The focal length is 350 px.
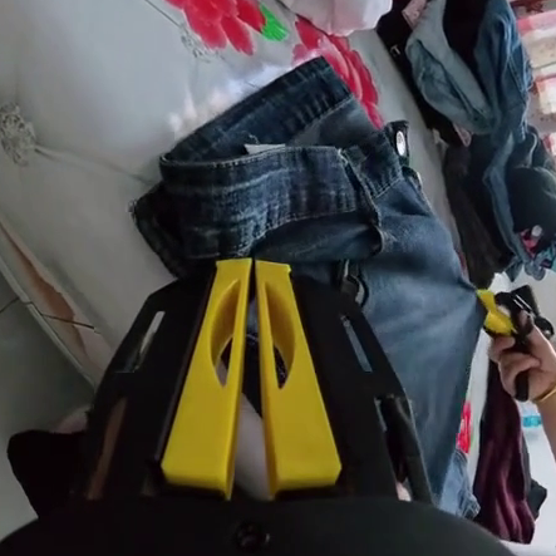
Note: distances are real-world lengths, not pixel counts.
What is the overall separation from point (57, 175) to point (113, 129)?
0.043 metres

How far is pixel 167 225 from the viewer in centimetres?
18.9

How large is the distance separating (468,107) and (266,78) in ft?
2.014

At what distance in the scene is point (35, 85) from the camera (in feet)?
0.505

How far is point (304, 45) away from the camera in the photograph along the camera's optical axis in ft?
1.152

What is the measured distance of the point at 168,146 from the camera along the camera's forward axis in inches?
8.10

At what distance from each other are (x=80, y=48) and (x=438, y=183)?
0.774 metres

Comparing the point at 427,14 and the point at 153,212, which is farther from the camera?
the point at 427,14

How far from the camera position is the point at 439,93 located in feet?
2.135

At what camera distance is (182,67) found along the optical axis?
21.5 centimetres

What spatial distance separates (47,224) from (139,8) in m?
0.160

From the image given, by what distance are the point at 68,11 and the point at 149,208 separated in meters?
0.135

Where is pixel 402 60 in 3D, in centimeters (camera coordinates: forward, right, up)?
(62.1, 26.1, 44.3)

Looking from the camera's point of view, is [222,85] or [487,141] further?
[487,141]

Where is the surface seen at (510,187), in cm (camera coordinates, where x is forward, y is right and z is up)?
(72.9, 56.1, 21.0)

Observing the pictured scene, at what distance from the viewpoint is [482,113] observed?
677 millimetres

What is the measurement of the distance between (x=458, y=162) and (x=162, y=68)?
81.8 centimetres

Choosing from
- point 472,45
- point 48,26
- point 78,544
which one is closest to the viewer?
point 78,544

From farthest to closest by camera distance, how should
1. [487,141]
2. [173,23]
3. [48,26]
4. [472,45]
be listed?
[487,141], [472,45], [173,23], [48,26]

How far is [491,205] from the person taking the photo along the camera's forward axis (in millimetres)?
795

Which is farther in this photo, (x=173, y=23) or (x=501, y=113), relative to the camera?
(x=501, y=113)

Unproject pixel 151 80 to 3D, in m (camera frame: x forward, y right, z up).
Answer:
(0.195, -0.081, 0.125)

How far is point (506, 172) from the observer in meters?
0.722
